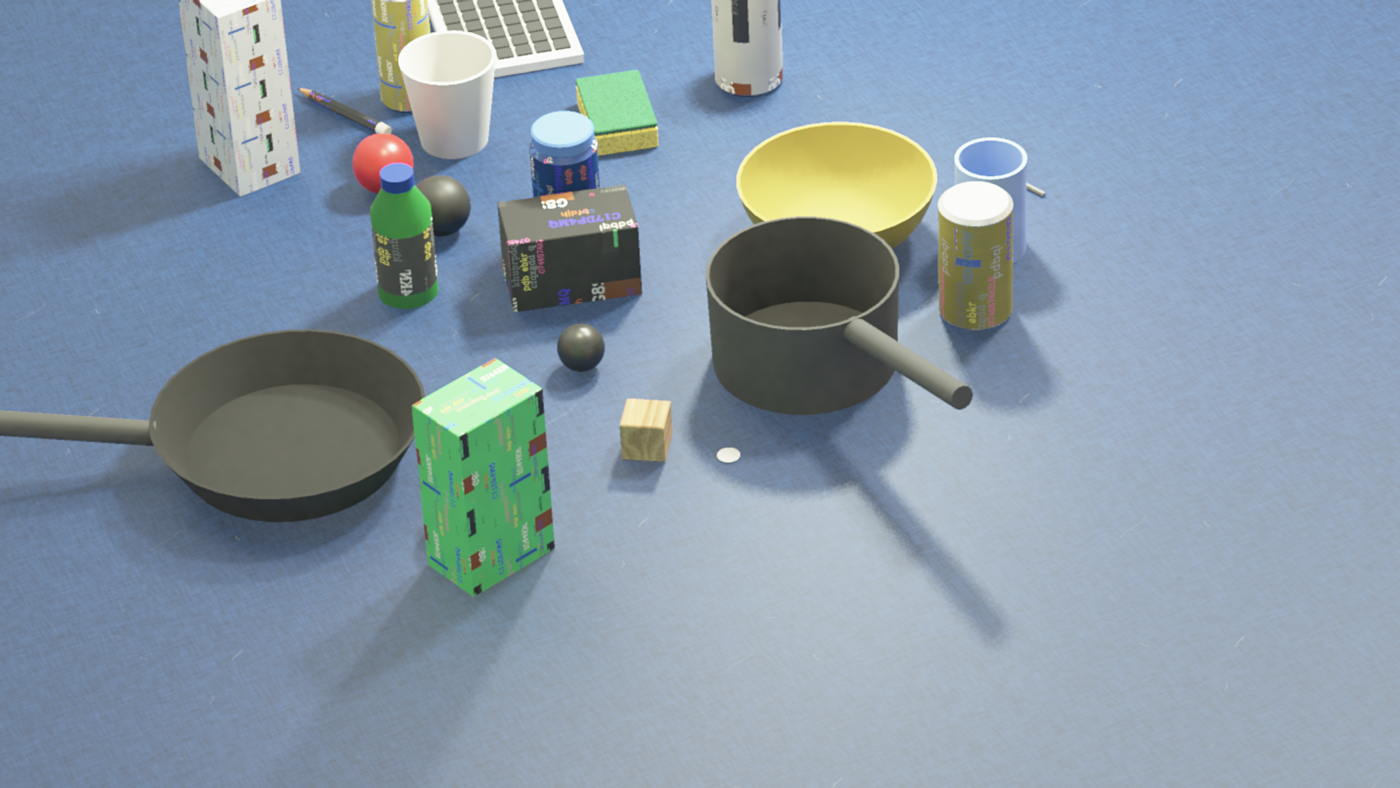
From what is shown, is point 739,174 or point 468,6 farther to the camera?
point 468,6

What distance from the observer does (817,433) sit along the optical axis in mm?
3815

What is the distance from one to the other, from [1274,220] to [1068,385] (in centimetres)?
31.6

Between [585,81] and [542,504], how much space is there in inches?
26.64

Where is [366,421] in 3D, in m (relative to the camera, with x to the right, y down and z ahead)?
(-0.293, 0.024, 3.847)

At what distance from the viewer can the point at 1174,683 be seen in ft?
11.605

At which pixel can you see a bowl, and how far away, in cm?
[840, 178], 408.3 cm

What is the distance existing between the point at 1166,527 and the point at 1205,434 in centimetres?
13.2

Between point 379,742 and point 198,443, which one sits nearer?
point 379,742

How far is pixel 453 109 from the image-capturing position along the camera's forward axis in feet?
13.541

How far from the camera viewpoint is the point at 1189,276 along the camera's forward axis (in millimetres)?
3976

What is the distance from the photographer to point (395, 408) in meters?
3.846

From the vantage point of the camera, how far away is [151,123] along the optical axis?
4.241 meters

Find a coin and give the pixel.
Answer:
[728, 455]

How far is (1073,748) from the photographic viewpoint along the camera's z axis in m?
3.481

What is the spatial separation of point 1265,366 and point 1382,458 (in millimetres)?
160

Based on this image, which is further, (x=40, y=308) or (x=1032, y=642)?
(x=40, y=308)

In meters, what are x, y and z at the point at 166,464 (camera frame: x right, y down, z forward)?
(-0.456, 0.060, 3.743)

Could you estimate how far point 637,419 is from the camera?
3.778 m
